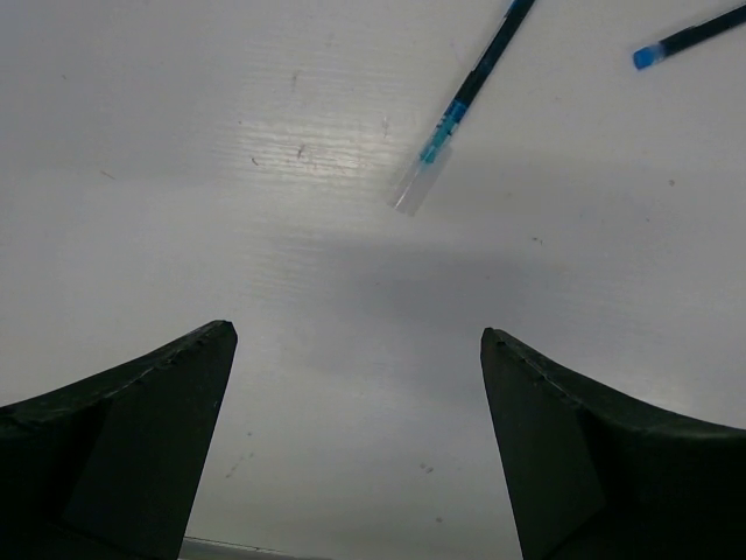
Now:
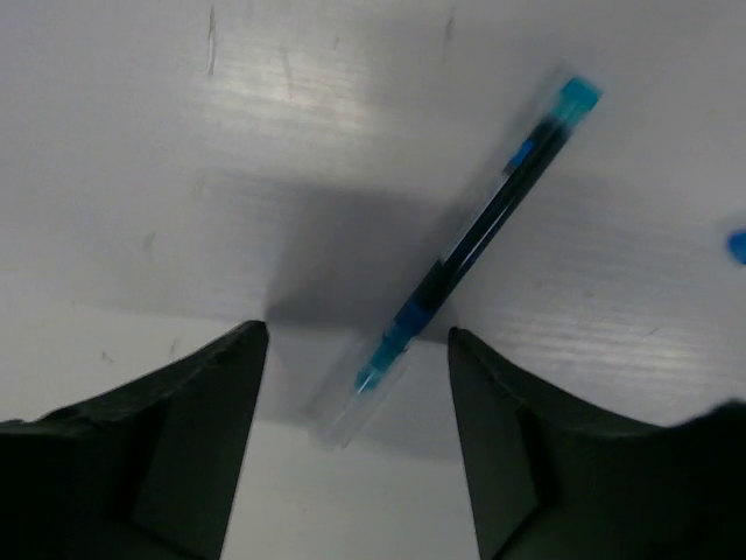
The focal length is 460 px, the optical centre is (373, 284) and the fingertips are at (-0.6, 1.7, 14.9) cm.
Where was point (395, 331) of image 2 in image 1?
[445, 120]
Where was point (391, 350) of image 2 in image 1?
[442, 133]
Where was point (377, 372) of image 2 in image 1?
[434, 148]
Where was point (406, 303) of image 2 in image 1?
[451, 102]
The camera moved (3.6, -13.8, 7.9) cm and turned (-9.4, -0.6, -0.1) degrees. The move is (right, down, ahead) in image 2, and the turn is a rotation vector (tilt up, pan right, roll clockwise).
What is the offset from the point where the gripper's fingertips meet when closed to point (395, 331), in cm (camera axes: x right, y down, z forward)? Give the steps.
Same point in image 1: (445, 120)
Lens distortion: small
With the camera's turn undone = (445, 120) rotated by (9.4, 0.6, 0.1) degrees = (456, 29)
Shift in y = 29 − 331 = -302 px
Pixels from centre = 29 − 284 = -255 px
Depth = (focal length × move down − pixels from centre × move ahead) ÷ shift = (460 × (-13.8) − (-255) × 7.9) ÷ (-302) = (-6348 − (-2014.5)) ÷ (-302) = -4333.5 ÷ (-302) = 14.3 cm
Right of the camera = (x − centre x) × depth ÷ focal length = (395 − 373) × 14.3 ÷ 460 = 0.7 cm
Down from the camera = (y − centre y) × depth ÷ focal length = (331 − 284) × 14.3 ÷ 460 = 1.5 cm
Offset = (right, down, depth) − fingertips = (0.7, 1.5, 14.3) − (-0.6, 1.7, 14.9) = (1.3, -0.2, -0.6) cm
Would closing now pinch that exact spot? yes
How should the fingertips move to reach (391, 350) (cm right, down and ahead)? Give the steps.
Same point in image 1: (442, 133)
Lens distortion: small
With the camera's turn undone = (442, 133) rotated by (9.4, 0.6, 0.1) degrees = (452, 44)
Shift in y = 44 − 350 = -306 px
Pixels from centre = 44 − 284 = -240 px
Depth = (focal length × move down − pixels from centre × move ahead) ÷ shift = (460 × (-13.8) − (-240) × 7.9) ÷ (-306) = (-6348 − (-1896)) ÷ (-306) = -4452 ÷ (-306) = 14.5 cm
Right of the camera = (x − centre x) × depth ÷ focal length = (391 − 373) × 14.5 ÷ 460 = 0.6 cm
Down from the camera = (y − centre y) × depth ÷ focal length = (350 − 284) × 14.5 ÷ 460 = 2.1 cm
Offset = (right, down, depth) − fingertips = (0.6, 2.1, 14.5) − (-0.6, 1.7, 14.9) = (1.2, 0.4, -0.4) cm
Would closing now pinch that exact spot? yes
